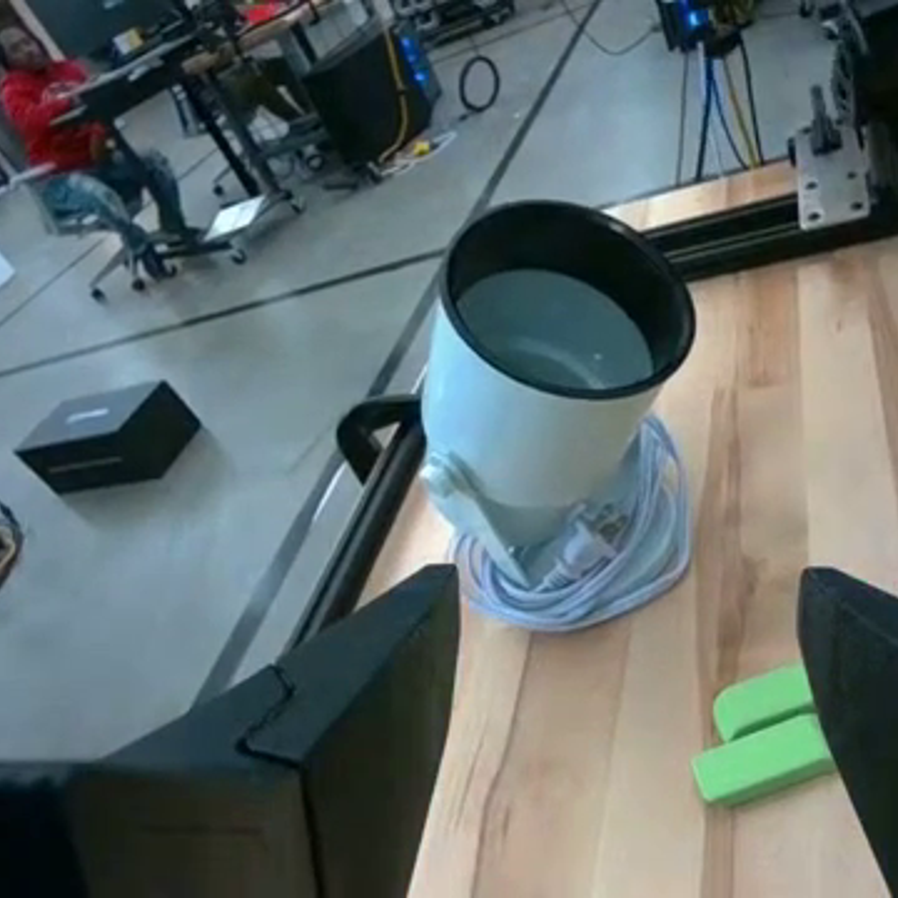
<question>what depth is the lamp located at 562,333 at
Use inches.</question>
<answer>Approximately 16.5in.</answer>
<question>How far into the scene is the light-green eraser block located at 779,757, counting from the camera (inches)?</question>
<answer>12.7in from the camera.</answer>
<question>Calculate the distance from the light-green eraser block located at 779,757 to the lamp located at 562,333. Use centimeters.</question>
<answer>I'd say 22.5cm.</answer>
